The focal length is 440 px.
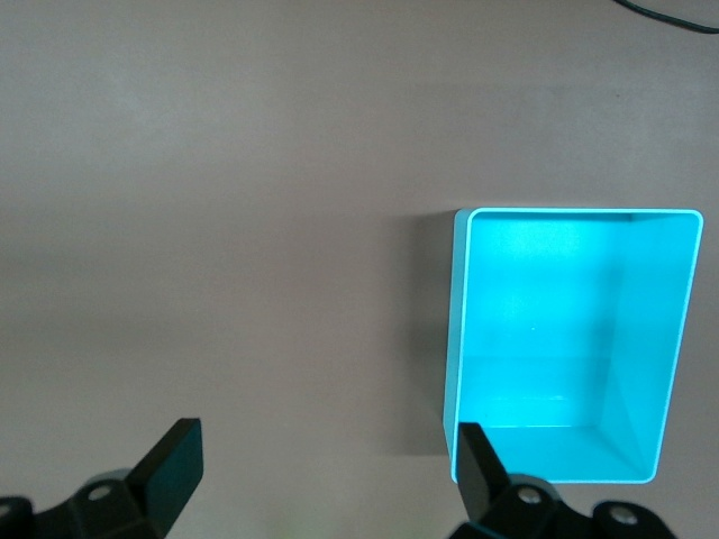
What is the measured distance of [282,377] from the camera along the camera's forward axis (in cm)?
57.4

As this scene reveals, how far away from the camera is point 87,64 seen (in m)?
0.484

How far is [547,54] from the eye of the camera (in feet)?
1.616

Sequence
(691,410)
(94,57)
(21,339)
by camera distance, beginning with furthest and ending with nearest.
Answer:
1. (691,410)
2. (21,339)
3. (94,57)

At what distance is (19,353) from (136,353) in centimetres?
15.1

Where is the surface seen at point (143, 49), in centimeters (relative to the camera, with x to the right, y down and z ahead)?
(-24.5, -24.8, 48.2)

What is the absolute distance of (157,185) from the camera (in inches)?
20.30

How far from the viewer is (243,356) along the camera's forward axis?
0.566 metres

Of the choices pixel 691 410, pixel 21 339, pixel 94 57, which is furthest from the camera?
pixel 691 410

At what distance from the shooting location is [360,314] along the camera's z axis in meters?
0.557

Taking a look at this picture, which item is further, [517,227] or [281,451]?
[281,451]

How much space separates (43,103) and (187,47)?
0.587 ft

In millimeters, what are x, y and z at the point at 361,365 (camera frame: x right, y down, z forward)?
(-1, 124, 573)

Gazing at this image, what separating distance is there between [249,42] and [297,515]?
2.056ft

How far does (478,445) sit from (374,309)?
42.8cm

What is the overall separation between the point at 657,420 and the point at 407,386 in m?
0.295

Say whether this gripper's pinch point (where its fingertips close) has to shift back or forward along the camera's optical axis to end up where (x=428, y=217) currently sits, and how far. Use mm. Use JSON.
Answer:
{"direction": "forward", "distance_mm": 367}

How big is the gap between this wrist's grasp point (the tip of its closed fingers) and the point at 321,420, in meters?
0.451

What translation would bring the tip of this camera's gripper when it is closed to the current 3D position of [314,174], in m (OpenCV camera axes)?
(-0.046, -0.175, 0.353)

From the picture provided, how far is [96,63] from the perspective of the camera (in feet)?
1.587

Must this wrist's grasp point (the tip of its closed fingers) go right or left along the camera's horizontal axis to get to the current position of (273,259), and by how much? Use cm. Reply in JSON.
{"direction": "left", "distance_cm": 9.9}

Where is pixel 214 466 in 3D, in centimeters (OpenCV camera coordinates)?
(-20.6, 27.2, 60.2)

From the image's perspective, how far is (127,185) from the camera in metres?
0.515

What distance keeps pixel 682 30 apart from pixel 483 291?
370mm

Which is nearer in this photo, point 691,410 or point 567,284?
point 567,284

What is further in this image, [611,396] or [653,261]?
[611,396]

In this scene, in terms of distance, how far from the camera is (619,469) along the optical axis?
520mm
